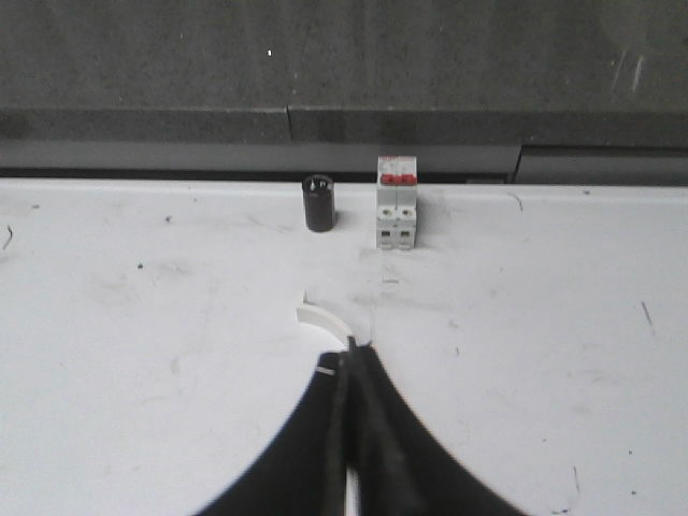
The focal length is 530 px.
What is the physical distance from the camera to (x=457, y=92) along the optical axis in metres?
0.50

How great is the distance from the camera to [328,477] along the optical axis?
69mm

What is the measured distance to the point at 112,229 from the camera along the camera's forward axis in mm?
529

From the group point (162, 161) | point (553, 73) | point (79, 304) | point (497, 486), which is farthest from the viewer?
point (162, 161)

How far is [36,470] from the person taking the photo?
36.8 cm

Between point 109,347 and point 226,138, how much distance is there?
223mm

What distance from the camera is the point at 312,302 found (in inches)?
18.08

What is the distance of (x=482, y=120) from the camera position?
19.24 inches

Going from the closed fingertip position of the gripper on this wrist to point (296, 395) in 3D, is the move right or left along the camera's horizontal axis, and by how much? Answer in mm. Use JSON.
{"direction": "left", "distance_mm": 37}

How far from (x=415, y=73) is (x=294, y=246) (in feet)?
0.70

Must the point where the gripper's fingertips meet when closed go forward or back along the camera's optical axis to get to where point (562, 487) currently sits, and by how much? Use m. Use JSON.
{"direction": "forward", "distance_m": 0.231}

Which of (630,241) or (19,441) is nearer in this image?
(19,441)

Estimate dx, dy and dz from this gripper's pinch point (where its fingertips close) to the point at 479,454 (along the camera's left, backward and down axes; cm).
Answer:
(-9.2, -24.8, 11.1)

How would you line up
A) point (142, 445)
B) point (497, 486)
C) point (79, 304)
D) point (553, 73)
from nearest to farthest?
point (497, 486), point (142, 445), point (79, 304), point (553, 73)

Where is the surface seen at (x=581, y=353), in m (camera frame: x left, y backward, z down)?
(-0.187, -0.415, 0.084)

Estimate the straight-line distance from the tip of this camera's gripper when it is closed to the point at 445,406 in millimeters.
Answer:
295

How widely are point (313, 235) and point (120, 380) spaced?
0.684 feet

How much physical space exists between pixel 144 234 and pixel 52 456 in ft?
0.71

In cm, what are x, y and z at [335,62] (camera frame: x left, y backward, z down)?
(0.5, -55.4, -19.0)

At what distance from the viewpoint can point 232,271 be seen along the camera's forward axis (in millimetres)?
486

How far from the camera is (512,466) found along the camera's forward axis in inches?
14.11

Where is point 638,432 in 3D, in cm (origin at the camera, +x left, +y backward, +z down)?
(-20.6, -37.0, 13.0)

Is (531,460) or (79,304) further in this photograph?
(79,304)

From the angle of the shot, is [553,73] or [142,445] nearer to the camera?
[142,445]

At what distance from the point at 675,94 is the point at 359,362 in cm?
51.4

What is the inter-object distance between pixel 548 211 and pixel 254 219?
0.957 ft

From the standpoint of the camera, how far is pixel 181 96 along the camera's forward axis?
0.52 metres
